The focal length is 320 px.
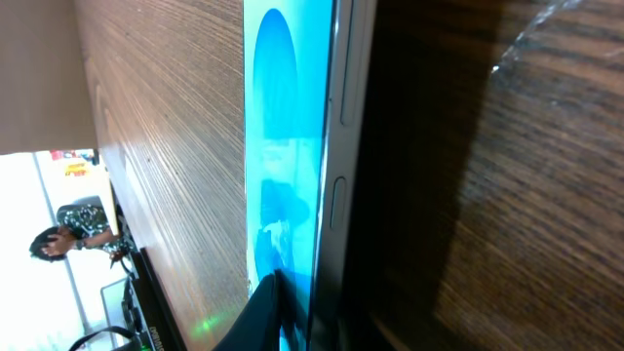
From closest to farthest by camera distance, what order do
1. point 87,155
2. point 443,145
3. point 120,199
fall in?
point 443,145 → point 120,199 → point 87,155

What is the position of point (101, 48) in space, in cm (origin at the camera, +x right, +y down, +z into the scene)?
(-26.2, -16.0, 39.7)

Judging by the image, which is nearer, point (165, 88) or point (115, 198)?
point (165, 88)

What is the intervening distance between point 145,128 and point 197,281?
0.470ft

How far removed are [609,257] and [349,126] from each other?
4.6 centimetres

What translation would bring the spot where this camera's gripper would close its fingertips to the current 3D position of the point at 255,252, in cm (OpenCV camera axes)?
(-1.9, -0.6, 2.2)

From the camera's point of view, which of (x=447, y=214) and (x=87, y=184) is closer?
(x=447, y=214)

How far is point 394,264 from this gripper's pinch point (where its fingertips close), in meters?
0.028

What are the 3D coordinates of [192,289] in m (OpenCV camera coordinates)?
(-0.097, 0.095, 0.262)

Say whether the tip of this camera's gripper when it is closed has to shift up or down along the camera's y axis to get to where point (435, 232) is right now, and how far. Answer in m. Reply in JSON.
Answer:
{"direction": "up", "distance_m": 0.022}

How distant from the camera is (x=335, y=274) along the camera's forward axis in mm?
72

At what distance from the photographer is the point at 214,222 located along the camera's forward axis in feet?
0.612

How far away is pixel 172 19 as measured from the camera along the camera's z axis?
0.178 metres

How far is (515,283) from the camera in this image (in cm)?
5.9

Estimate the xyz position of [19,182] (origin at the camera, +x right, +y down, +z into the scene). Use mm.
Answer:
(-1961, 55, 2117)

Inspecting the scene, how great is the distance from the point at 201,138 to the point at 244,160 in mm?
51

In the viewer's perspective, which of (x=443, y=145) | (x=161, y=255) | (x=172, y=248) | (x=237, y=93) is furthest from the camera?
(x=161, y=255)

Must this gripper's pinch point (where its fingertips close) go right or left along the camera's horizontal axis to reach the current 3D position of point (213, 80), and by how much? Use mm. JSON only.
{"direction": "left", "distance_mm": 45}

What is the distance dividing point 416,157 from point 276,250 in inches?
1.91

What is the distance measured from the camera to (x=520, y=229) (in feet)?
0.186

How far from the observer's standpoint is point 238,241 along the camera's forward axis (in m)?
0.163

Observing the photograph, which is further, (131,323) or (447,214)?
(131,323)

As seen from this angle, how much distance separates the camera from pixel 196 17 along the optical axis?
0.498 feet

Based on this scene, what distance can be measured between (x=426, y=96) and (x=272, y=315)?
0.058 m

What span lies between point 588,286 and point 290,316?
64 millimetres

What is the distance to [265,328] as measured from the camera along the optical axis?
0.064m

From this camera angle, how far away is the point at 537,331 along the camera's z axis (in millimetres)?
58
